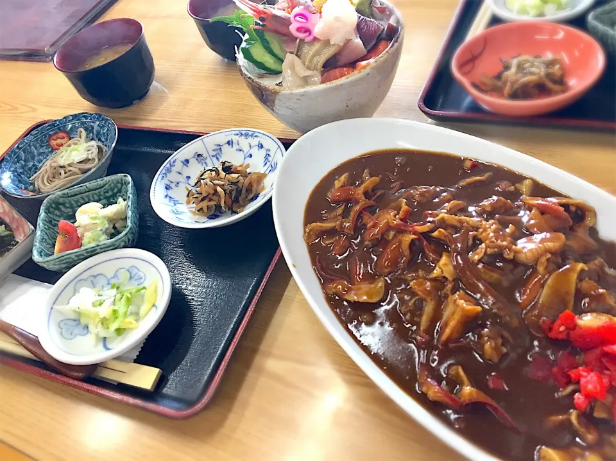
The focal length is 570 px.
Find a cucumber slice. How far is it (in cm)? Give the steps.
Location: (261, 57)
Edge pixels: (242, 44), (282, 71)
Apparent size = sqrt((282 - 242)^2 + (71 - 44)^2) = 48 px
True size ≈ 4.3 cm
Distance = focal length * true size / apparent size = 570 * 4.3 / 48 = 51.1 cm
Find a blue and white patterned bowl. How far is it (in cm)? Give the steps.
Location: (210, 158)
Edge pixels: (152, 205), (279, 141)
Apparent size = sqrt((279 - 152)^2 + (205 - 141)^2) = 142 px
True size ≈ 13.9 cm
Distance = focal length * true size / apparent size = 570 * 13.9 / 142 = 55.8 cm
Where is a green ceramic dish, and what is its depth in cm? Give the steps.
Location: (67, 213)
Edge pixels: (32, 254), (133, 187)
Apparent size = sqrt((133 - 32)^2 + (254 - 187)^2) = 121 px
True size ≈ 11.4 cm
Distance = focal length * true size / apparent size = 570 * 11.4 / 121 = 53.7 cm
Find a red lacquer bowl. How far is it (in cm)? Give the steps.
Location: (530, 44)
Edge pixels: (451, 66), (604, 60)
Apparent size = sqrt((604 - 451)^2 + (66 - 60)^2) = 153 px
True size ≈ 13.7 cm
Distance = focal length * true size / apparent size = 570 * 13.7 / 153 = 51.0 cm
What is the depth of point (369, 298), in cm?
39.5
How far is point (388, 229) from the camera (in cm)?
42.3
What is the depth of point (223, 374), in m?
0.42
